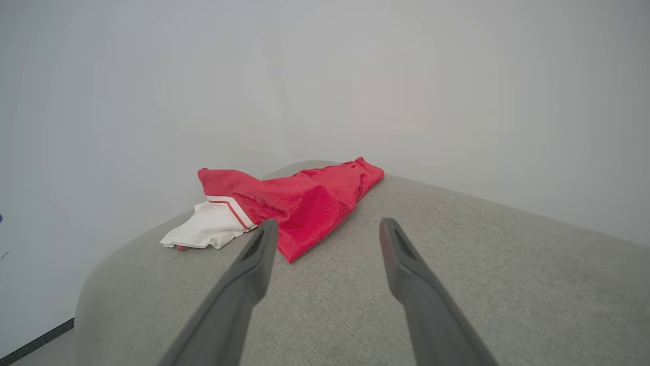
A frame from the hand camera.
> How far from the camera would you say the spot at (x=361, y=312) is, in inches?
8.9
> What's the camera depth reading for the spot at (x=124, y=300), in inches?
11.9
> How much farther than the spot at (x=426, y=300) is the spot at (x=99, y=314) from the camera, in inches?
8.6
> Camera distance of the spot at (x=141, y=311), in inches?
11.1
